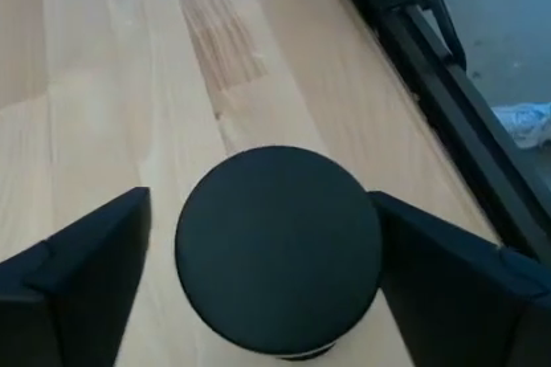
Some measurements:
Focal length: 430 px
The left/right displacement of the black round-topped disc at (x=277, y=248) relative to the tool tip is 3 mm right.
